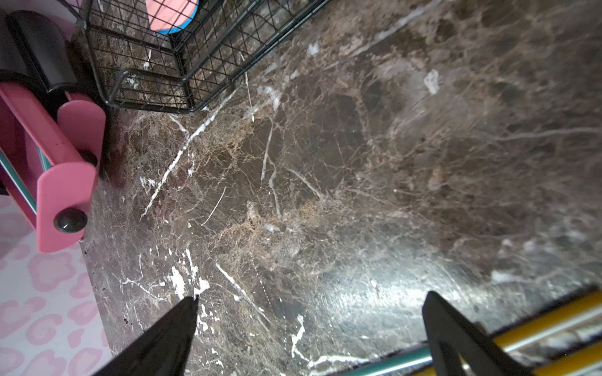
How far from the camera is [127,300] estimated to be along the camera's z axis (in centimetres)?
42.7

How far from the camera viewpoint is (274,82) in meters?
0.16

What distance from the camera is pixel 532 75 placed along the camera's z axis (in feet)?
0.31

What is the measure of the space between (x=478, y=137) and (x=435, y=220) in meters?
0.04

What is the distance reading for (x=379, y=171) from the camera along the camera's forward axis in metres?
0.13

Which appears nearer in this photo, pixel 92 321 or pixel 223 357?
pixel 223 357

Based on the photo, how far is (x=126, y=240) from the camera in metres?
0.38

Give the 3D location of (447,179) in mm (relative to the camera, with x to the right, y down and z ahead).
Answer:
(82, -5, 115)

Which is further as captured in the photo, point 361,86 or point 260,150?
point 260,150

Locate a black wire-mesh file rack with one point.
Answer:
(155, 64)

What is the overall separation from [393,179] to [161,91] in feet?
0.88

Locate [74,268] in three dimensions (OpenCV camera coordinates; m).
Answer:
(-0.605, 0.202, 0.570)

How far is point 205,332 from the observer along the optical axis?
10.94 inches

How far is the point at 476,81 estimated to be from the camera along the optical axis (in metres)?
0.10

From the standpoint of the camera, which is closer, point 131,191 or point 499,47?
point 499,47

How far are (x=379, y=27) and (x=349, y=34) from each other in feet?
0.06

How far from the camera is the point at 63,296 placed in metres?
0.55

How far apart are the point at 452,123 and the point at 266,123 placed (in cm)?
12.6
